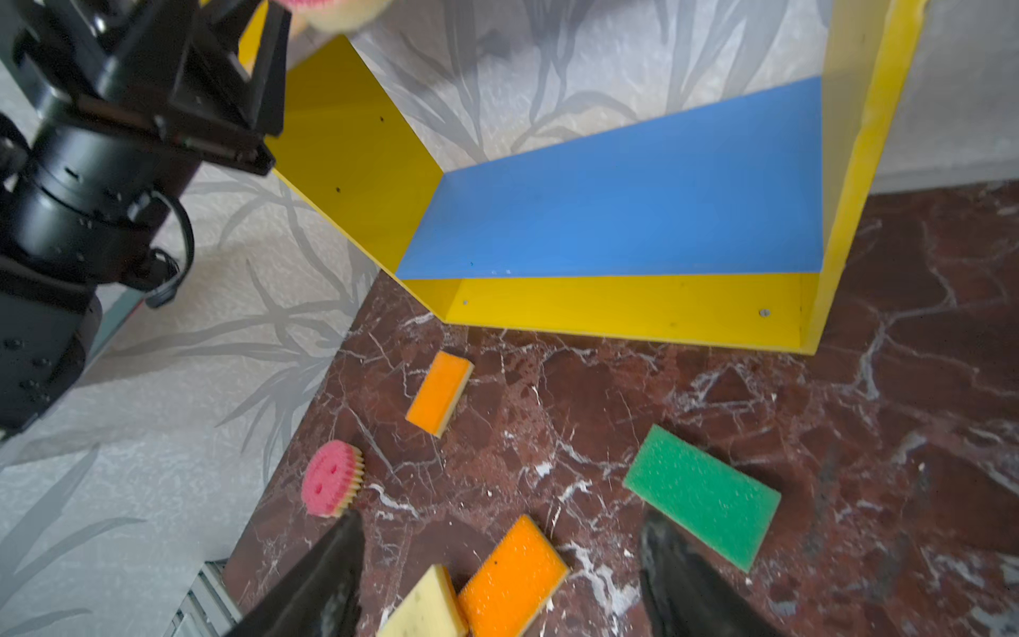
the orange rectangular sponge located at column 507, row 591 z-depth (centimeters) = 38
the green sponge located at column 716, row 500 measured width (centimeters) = 7
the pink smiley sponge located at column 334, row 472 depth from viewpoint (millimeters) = 562
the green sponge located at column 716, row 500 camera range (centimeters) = 32
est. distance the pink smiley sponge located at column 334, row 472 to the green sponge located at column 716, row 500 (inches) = 20
